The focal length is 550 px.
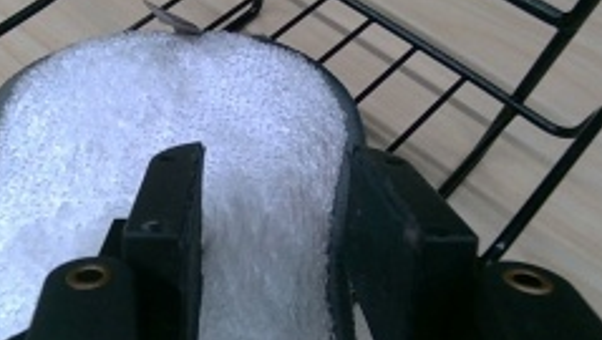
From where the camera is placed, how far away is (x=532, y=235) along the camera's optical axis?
0.186 metres

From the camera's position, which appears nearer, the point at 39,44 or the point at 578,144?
the point at 578,144

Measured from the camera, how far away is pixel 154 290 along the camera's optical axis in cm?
7.1

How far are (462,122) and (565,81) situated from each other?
0.046m

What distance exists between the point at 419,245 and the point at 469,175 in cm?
13.0

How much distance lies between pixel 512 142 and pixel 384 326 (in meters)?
0.140

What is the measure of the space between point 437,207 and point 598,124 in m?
0.083

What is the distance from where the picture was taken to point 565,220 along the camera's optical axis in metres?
0.190

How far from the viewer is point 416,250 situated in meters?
0.073

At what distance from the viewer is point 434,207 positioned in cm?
8.0

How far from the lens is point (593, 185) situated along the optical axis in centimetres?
19.8

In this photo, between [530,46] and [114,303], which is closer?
[114,303]

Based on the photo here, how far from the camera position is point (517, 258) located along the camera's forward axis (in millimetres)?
181

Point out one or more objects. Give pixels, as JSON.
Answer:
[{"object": "white slipper", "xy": [255, 154]}]

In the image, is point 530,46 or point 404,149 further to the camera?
point 530,46

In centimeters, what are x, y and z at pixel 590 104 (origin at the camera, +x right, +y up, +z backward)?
(10.5, 2.4, -21.6)

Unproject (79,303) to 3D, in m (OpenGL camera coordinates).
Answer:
(-0.026, -0.015, -0.061)

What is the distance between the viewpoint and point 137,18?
0.730 feet
